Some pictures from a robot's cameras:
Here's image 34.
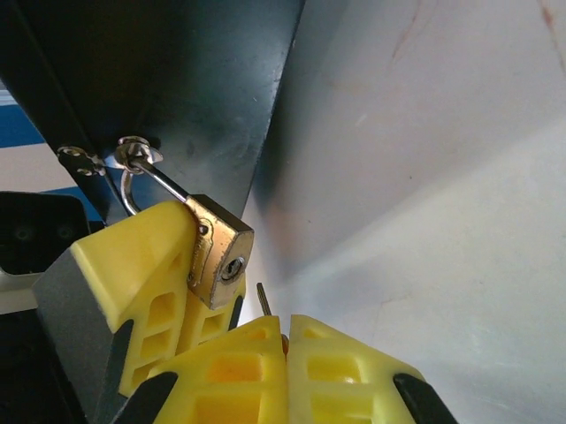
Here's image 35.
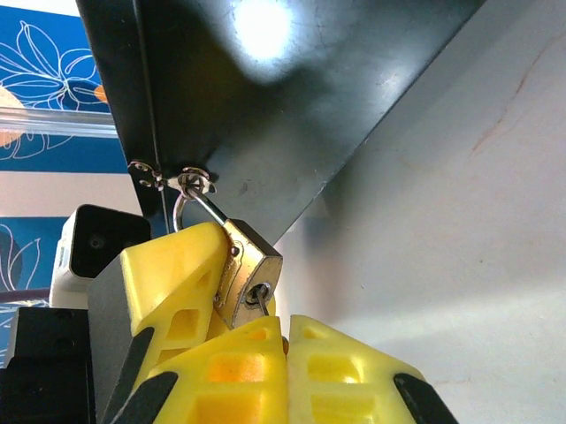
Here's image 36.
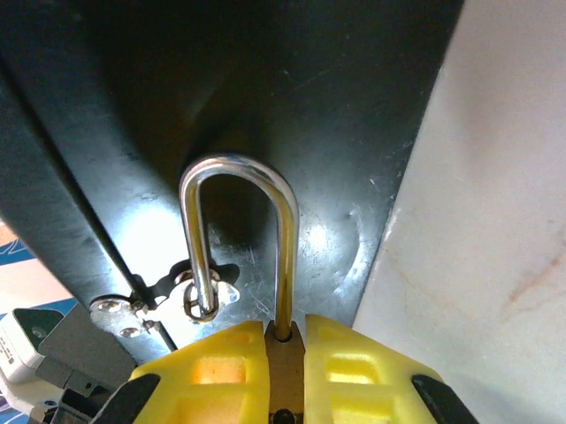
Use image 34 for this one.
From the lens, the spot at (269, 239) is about 26.1 cm away.
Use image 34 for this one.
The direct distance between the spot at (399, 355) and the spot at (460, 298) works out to 4.6 cm.
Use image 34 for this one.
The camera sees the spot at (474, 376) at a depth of 9.9 cm.
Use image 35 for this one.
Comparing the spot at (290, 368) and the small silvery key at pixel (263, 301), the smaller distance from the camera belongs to the spot at (290, 368).
